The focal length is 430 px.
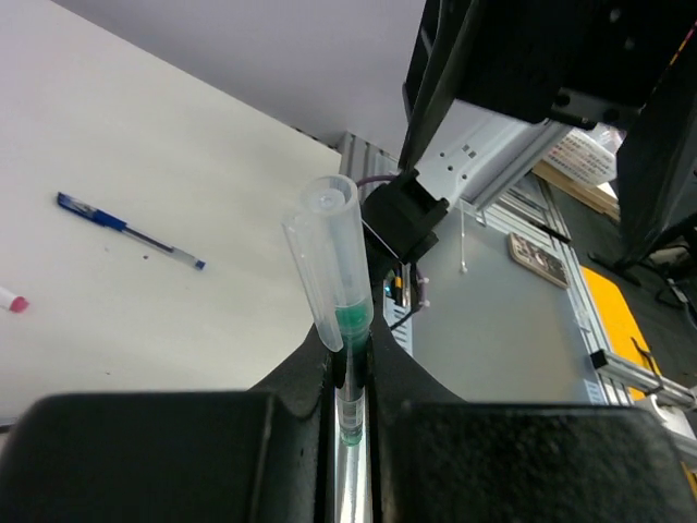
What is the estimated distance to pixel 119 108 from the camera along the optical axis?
51.8cm

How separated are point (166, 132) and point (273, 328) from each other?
291mm

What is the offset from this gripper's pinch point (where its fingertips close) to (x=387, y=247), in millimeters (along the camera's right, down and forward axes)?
(38, -36, 328)

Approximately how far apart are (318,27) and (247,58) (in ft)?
0.41

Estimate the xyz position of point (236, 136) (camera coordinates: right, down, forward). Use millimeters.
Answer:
(-166, -179, 601)

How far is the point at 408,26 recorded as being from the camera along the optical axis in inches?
24.63

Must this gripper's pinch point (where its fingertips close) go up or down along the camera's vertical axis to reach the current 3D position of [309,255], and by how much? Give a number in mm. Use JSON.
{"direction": "up", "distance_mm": 20}

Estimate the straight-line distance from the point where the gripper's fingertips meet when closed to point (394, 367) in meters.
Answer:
0.06

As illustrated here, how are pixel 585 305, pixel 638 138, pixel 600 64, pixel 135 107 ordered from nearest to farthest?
pixel 638 138 < pixel 600 64 < pixel 135 107 < pixel 585 305

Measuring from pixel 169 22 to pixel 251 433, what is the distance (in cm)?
76.4

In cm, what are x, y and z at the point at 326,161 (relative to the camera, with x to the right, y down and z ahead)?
(-4.5, -16.1, 67.8)

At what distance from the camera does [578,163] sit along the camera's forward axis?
957mm

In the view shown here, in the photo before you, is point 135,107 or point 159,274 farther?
point 135,107

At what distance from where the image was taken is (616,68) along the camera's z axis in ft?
0.55

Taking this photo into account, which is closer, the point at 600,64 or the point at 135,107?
the point at 600,64

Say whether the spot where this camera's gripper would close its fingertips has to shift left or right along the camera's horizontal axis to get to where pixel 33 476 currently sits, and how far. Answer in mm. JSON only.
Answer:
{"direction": "left", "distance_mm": 22}

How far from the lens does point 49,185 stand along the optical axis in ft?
1.35

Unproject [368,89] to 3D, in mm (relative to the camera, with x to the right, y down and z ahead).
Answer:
(23, -286, 703)

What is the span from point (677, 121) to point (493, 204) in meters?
0.81

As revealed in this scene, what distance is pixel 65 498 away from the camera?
0.03 meters

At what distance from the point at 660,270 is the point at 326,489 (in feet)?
15.39

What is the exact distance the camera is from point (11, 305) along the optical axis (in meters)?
0.33

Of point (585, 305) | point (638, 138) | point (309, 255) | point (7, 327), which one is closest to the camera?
point (309, 255)

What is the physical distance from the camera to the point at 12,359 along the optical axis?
31.5 centimetres

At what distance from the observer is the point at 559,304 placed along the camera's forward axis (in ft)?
2.59

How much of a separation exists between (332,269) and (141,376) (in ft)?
1.10

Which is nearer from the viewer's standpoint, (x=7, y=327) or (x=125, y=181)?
(x=7, y=327)
